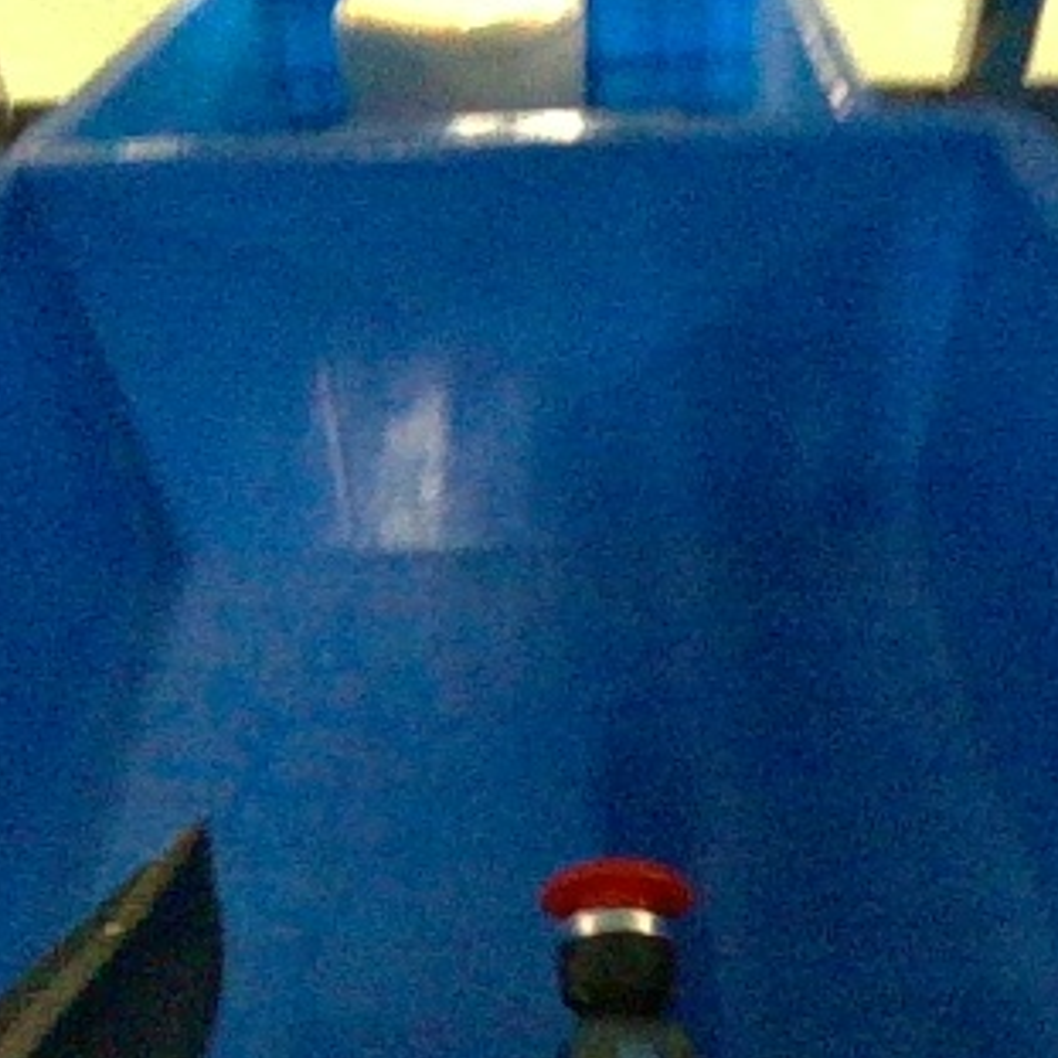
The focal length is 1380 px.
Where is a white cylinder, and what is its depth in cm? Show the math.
Location: (457, 35)
Opposite edges: (338, 42), (583, 42)
Span in pixels = 583 - 338 = 245 px
Actual span ~ 13.9 cm
Depth = focal length * actual span / span in pixels = 1380 * 13.9 / 245 = 78.3 cm
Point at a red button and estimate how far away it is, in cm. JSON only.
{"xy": [624, 1049], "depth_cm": 35.7}
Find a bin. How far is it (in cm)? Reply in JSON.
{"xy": [399, 437], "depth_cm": 53.2}
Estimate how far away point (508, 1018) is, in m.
0.395
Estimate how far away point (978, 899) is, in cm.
41.9
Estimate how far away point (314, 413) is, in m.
0.527
